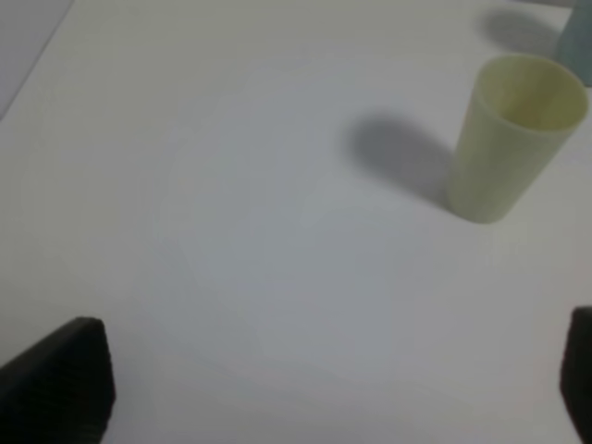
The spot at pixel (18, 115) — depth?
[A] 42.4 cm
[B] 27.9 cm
A
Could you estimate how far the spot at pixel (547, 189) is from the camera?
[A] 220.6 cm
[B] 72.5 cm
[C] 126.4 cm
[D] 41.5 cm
D
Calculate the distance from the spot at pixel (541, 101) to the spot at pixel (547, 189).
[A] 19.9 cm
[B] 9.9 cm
B
